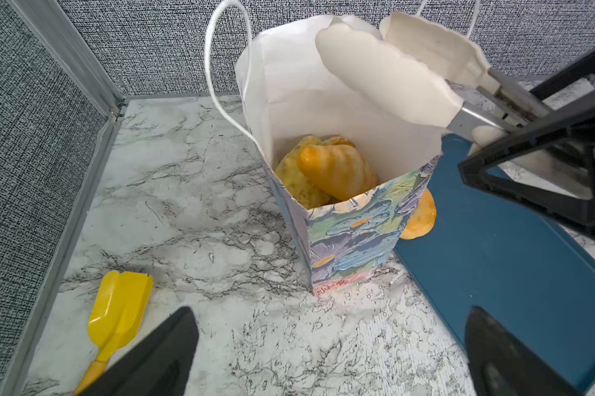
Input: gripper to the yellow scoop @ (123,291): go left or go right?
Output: left
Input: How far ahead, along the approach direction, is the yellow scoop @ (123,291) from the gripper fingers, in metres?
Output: 0.205
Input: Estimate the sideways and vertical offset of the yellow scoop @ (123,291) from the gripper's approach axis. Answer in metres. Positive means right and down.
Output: [-0.277, 0.225]
